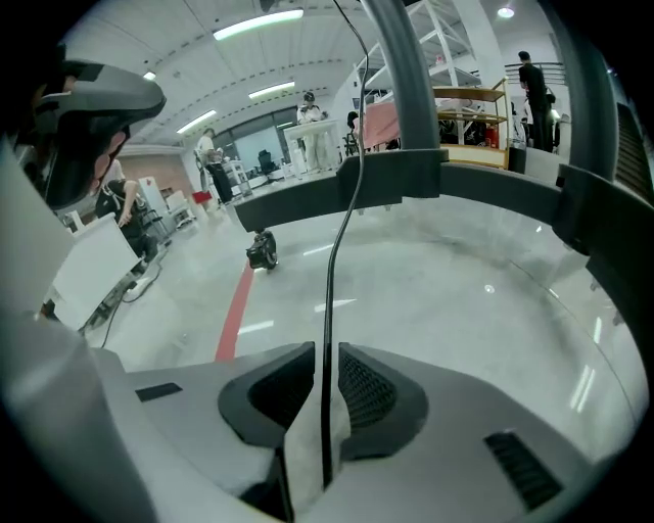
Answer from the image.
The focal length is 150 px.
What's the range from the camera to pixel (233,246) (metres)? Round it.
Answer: 0.46m
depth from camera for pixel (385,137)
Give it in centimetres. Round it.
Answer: 118cm
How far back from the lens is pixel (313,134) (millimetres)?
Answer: 2096mm
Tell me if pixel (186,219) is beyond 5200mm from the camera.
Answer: no
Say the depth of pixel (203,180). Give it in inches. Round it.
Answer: 84in
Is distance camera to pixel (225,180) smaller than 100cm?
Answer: no
